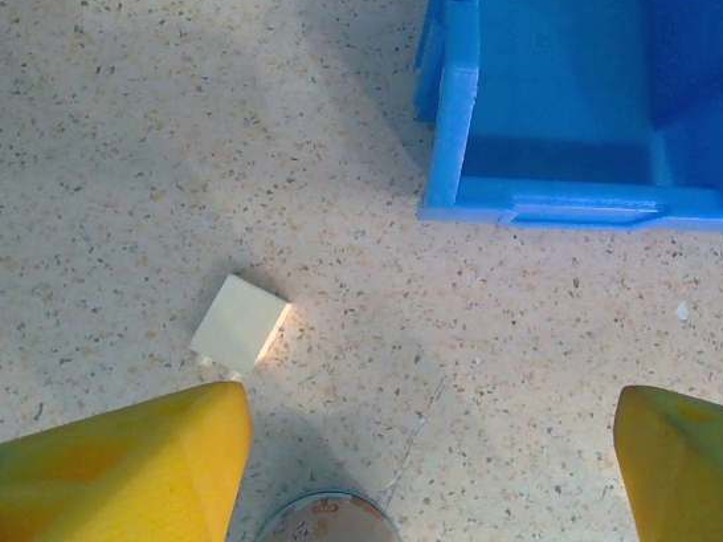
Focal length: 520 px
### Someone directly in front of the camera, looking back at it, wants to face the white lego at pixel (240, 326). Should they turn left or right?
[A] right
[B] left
[A]

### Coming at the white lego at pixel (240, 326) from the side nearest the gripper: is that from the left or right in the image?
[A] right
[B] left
[A]

